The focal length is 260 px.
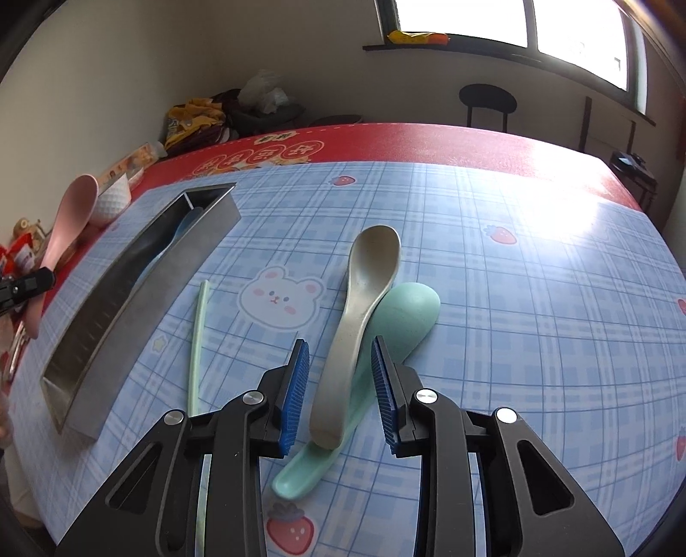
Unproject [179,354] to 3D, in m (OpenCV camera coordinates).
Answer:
(-0.116, 0.051, 0.164)

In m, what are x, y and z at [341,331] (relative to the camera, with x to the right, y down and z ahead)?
(0.002, 0.024, 0.131)

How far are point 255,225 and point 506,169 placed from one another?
31.6 centimetres

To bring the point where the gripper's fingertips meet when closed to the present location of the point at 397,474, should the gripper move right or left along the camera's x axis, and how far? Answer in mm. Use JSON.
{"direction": "right", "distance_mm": 27}

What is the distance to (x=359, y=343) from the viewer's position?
125mm

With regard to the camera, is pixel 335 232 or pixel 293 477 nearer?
pixel 293 477

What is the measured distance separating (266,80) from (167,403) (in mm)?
1158

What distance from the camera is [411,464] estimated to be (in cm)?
10.1

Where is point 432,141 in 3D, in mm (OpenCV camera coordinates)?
(145, -220, 347)

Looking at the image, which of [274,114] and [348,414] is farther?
[274,114]

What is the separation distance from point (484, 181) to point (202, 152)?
63.9 cm

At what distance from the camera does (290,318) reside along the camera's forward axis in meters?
0.172

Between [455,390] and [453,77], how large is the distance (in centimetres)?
119.8

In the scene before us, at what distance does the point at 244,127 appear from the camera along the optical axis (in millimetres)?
881

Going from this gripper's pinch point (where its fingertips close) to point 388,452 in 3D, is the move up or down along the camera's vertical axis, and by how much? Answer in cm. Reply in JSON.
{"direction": "down", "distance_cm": 4.5}

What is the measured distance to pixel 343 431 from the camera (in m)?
0.102

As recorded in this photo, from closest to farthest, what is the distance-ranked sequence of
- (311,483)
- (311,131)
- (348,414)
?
(311,483) → (348,414) → (311,131)

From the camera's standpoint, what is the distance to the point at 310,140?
1.394 ft

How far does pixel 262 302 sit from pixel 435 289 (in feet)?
0.394

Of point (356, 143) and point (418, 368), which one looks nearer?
point (418, 368)

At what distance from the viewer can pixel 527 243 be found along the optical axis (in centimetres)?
18.1

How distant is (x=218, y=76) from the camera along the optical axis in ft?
3.145

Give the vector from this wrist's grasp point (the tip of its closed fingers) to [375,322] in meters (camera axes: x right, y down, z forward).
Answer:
(0.018, -0.017, 0.008)

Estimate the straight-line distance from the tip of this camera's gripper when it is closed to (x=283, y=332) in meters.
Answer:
0.052

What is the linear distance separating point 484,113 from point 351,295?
3.791 ft

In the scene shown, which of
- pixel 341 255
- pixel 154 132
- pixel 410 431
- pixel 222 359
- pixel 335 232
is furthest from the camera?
pixel 154 132

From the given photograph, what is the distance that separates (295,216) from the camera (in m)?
0.252
